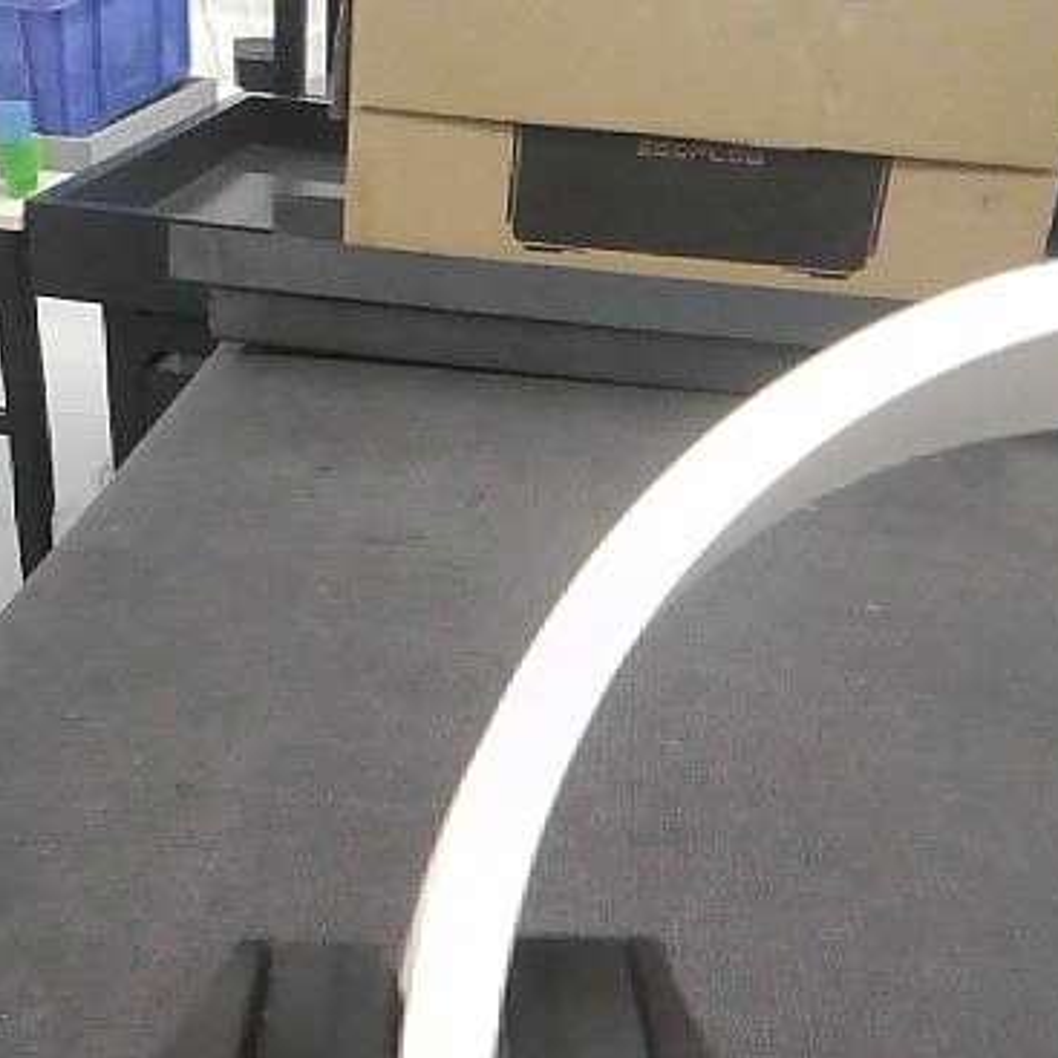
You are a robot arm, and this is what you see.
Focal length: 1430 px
[INFO] physical length of the cardboard box @ (583, 200) (m): 0.5
[INFO] camera depth of the cardboard box @ (583, 200) (m): 1.0
[INFO] depth of the blue bin @ (85, 59) (m): 1.6
